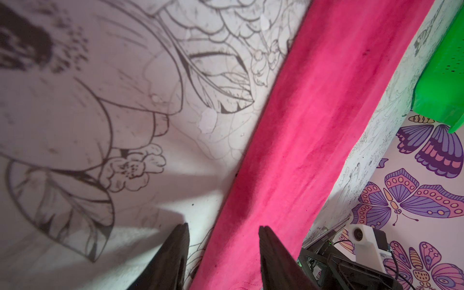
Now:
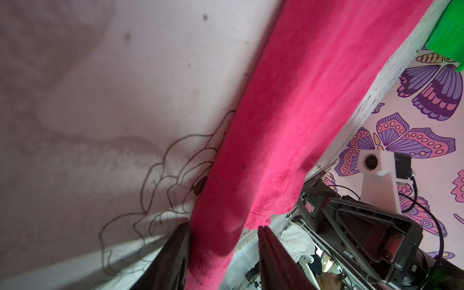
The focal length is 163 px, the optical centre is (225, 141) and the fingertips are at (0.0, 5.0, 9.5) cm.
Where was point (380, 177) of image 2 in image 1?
[366, 247]
